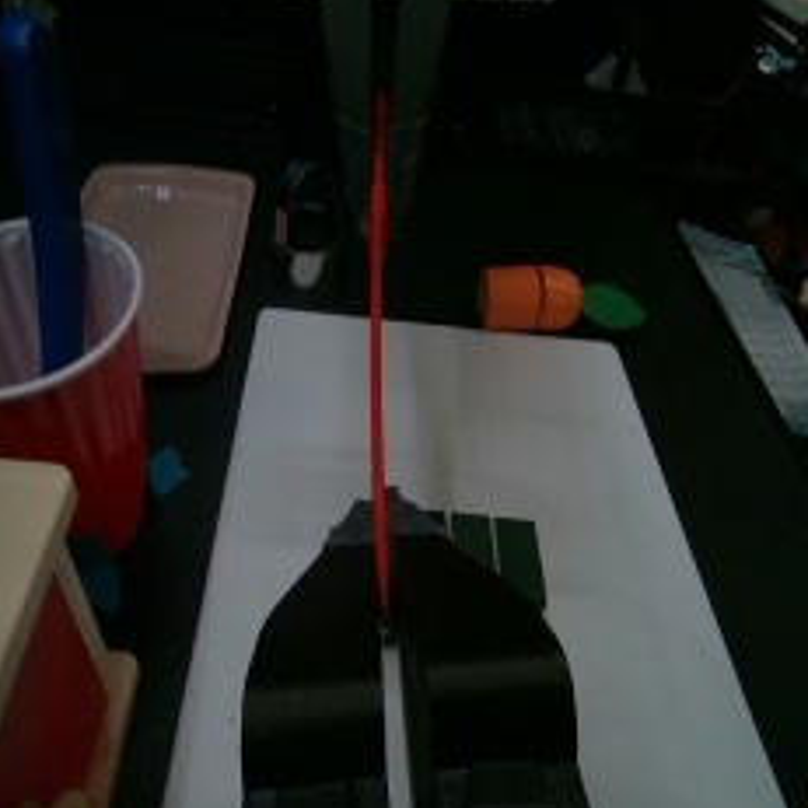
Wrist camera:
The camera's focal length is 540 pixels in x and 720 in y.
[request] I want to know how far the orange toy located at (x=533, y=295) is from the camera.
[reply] 41.0 centimetres.
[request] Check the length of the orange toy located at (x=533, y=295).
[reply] 8.0 centimetres.
